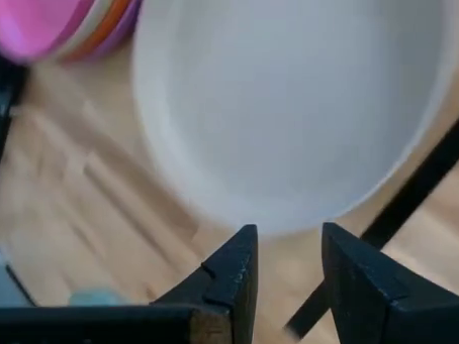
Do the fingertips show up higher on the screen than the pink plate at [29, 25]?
no
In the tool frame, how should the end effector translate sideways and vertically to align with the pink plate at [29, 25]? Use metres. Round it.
0.19 m to the left and 0.08 m up
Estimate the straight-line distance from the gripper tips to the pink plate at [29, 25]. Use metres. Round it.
0.28 m
